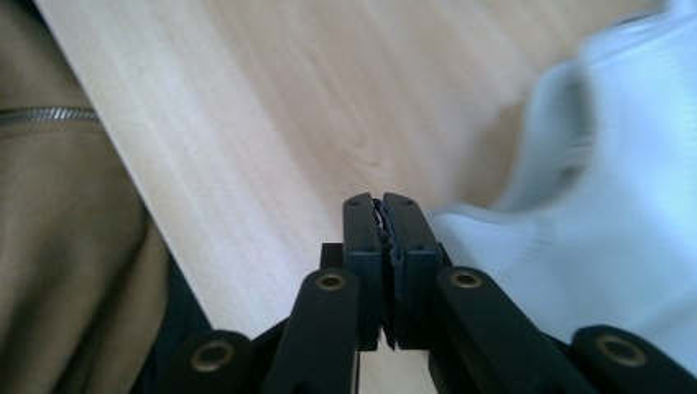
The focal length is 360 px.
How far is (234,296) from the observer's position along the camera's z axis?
0.188 meters

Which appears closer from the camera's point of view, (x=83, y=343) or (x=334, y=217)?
(x=334, y=217)

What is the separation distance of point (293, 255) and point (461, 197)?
0.092 m

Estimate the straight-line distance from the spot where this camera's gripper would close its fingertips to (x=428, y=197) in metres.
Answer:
0.081

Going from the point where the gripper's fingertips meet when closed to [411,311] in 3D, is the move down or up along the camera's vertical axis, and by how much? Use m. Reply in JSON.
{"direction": "down", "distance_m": 0.018}

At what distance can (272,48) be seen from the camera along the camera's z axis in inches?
7.82

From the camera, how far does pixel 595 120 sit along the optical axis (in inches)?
4.59

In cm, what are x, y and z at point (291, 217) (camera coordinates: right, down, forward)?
(-3.0, 1.1, 18.9)

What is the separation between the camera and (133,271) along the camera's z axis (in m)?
0.233

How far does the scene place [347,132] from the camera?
0.192 meters

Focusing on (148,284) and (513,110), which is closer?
(513,110)

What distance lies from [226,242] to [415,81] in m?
0.133

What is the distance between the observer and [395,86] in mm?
193

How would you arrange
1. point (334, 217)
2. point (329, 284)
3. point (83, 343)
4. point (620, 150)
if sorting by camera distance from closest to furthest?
point (329, 284) → point (620, 150) → point (334, 217) → point (83, 343)

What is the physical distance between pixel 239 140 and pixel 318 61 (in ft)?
0.201

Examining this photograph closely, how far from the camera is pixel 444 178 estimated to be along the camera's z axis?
0.613ft

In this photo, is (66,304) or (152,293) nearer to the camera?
(66,304)

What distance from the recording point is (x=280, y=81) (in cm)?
19.7

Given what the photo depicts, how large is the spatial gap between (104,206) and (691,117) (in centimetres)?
27.3

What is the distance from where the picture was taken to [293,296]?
0.609 ft

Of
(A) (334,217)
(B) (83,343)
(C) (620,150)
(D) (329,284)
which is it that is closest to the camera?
(D) (329,284)

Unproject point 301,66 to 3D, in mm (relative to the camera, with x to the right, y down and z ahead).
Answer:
(-25, -72, 197)

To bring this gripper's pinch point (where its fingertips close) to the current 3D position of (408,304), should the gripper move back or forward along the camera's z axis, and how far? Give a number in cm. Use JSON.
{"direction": "back", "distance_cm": 3.6}

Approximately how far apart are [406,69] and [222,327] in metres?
0.169

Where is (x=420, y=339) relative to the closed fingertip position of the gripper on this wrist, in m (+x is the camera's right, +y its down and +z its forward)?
(0.007, 0.024, -0.035)

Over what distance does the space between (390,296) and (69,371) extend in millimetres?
239

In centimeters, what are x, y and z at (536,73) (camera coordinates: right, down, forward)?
(10.1, -6.6, 18.9)
